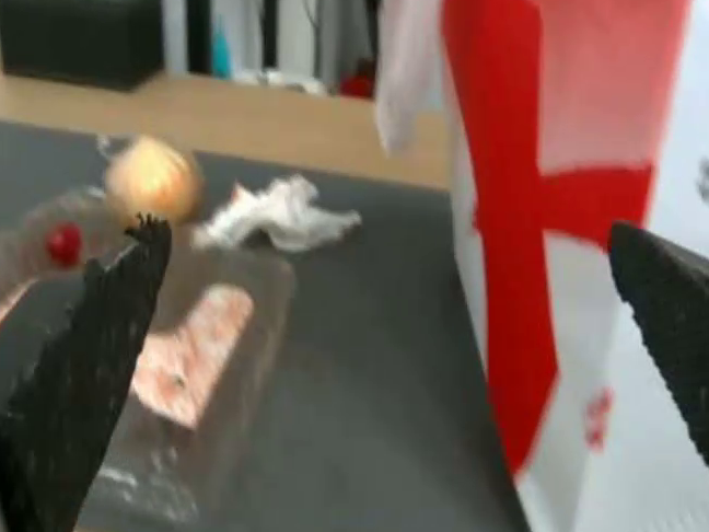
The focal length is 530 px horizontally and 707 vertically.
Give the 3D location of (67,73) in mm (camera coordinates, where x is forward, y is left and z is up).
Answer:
(754, 416, 209)

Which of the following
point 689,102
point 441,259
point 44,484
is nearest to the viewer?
point 44,484

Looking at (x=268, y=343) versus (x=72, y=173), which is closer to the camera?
(x=268, y=343)

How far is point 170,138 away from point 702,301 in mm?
635

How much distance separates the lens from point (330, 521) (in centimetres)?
28.5

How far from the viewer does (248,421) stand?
0.33 metres

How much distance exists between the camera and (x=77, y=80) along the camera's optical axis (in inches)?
29.78

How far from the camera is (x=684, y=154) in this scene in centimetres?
19.5

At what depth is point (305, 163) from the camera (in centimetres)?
62.8

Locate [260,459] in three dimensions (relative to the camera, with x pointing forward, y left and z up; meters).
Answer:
(0.309, 0.054, -0.082)

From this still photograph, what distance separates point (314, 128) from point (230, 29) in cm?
83.5

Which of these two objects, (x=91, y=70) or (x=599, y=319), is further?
(x=91, y=70)

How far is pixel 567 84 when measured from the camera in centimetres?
21.2

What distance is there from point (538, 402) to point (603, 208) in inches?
3.10

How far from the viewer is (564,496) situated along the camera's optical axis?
0.25 m

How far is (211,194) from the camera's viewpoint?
0.54 meters

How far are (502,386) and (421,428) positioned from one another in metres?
0.07

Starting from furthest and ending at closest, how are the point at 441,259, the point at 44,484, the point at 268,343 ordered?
the point at 441,259, the point at 268,343, the point at 44,484

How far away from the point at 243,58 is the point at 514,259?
1.42m

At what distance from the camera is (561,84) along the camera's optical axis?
8.41 inches

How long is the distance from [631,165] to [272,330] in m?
0.26

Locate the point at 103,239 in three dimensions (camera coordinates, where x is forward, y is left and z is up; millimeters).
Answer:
(454, 216, 18)

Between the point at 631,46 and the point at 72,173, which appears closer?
the point at 631,46
